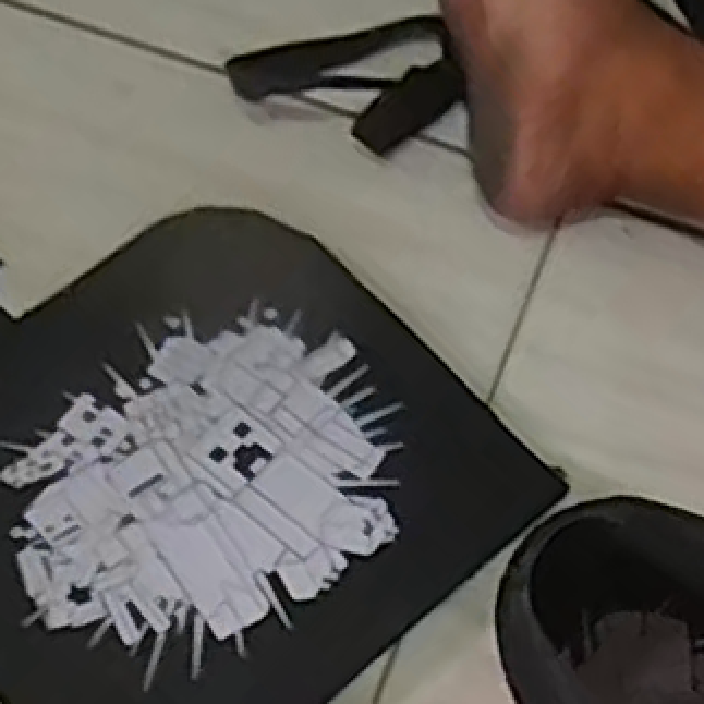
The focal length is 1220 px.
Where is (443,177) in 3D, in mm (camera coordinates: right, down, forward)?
(49, -91, 648)

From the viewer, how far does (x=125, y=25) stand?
69.8 cm

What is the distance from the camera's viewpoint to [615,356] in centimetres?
60.4

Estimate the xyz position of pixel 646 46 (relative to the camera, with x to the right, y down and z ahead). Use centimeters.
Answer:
(14.3, -14.7, 59.6)

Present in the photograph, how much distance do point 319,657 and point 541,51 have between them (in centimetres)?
31.1

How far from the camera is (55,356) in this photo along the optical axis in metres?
0.604

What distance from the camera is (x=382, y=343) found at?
59.8 cm

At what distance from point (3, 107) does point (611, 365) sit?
1.140 feet

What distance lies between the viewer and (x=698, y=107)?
1.876 feet

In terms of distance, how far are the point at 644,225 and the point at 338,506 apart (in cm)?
22.1

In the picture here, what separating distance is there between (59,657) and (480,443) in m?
0.214

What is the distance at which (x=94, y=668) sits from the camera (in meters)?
0.531

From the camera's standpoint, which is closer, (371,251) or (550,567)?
(550,567)

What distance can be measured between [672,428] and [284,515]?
19.4 centimetres

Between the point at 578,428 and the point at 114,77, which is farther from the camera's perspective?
the point at 114,77

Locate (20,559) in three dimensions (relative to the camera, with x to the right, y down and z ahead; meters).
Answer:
(-0.148, 0.093, 0.551)

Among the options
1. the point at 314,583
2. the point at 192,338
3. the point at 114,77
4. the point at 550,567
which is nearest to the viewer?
the point at 550,567

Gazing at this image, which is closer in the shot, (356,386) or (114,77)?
(356,386)

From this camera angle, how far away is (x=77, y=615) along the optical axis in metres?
0.541

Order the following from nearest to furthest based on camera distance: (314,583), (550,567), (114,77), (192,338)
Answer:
(550,567) → (314,583) → (192,338) → (114,77)

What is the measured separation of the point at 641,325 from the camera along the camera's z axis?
61.2 cm

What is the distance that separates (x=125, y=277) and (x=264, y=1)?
7.38 inches

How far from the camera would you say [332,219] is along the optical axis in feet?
2.083
